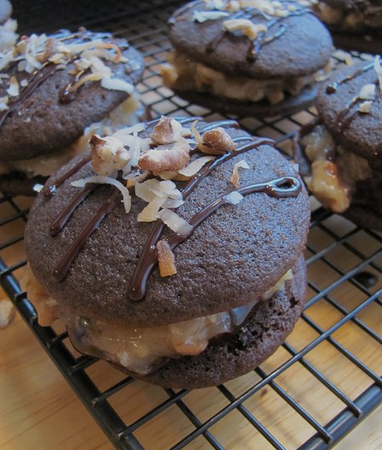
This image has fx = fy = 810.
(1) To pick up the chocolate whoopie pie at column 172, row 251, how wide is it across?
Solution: The chocolate whoopie pie at column 172, row 251: about 2.8in.
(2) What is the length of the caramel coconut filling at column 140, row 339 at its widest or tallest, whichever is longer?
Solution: My estimate is 2.5in.
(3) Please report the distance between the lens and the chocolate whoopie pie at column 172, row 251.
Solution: The camera is 7.9in from the chocolate whoopie pie at column 172, row 251.
